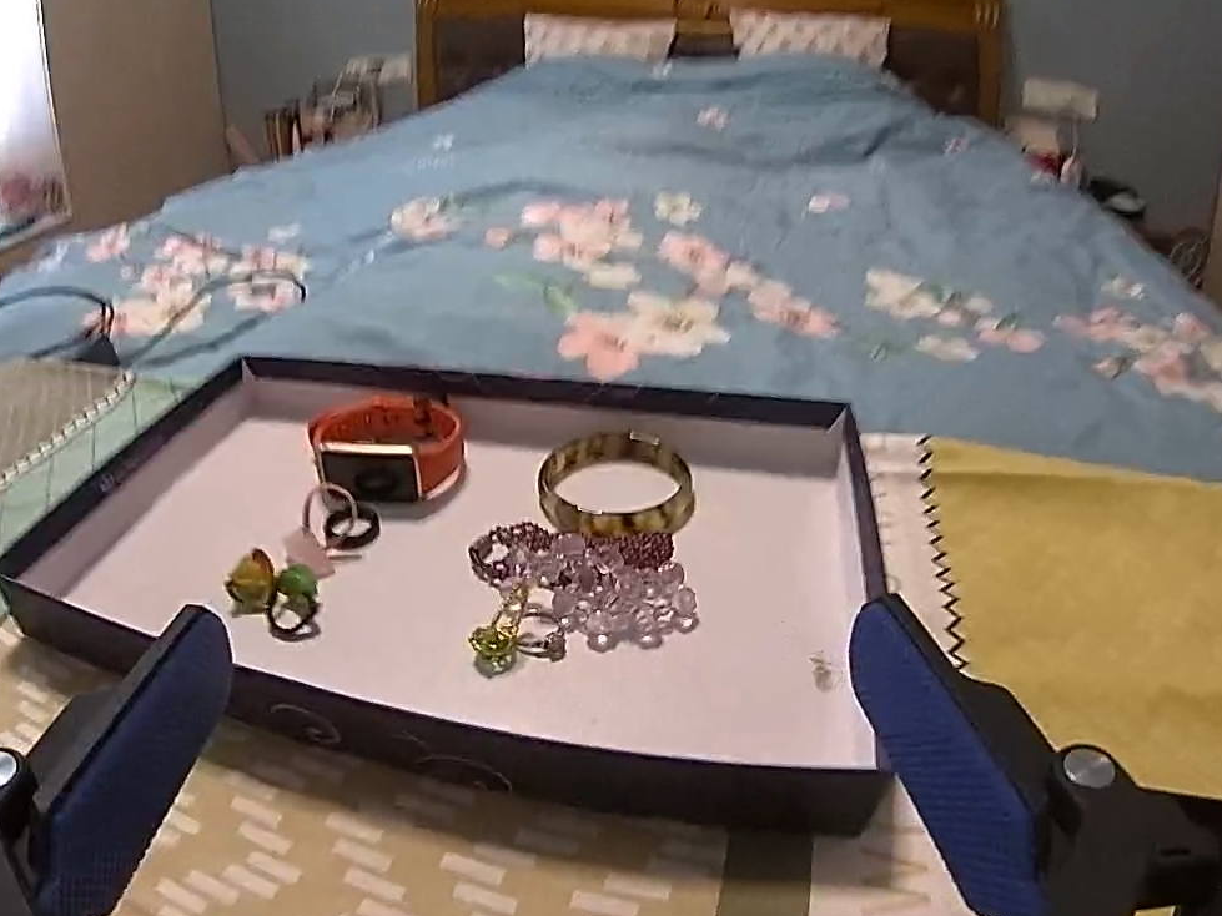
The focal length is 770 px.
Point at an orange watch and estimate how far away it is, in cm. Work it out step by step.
Location: (390, 449)
Edge pixels: (313, 452), (464, 447)
Size in pixels = √((464 − 313)² + (452 − 447)²) = 151 px
Physical size ≈ 6.2 cm
Distance from the camera = focal length × physical size ÷ size in pixels = 770 × 6.2 ÷ 151 = 31.6 cm
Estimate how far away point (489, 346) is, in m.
0.571
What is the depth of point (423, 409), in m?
0.347
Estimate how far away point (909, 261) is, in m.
0.856
